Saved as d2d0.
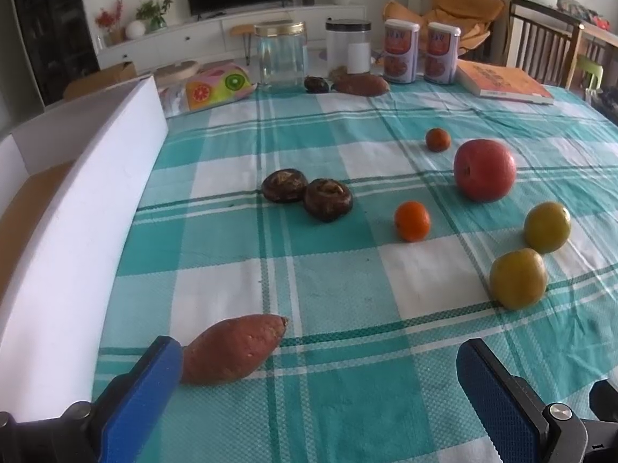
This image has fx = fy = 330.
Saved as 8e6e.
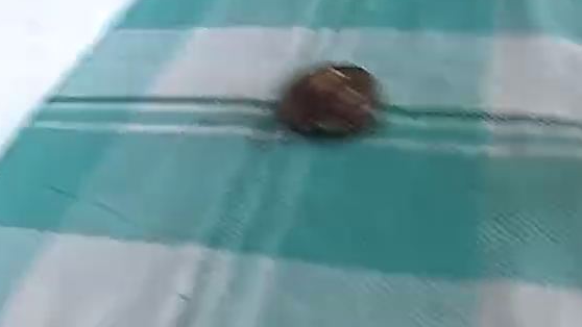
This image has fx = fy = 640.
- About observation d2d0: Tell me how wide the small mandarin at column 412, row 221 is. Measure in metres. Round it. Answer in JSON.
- {"answer_m": 0.03}
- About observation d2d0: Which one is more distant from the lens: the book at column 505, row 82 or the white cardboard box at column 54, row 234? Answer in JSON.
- {"answer": "book"}
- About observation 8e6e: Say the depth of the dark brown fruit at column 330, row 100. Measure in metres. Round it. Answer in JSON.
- {"answer_m": 0.27}
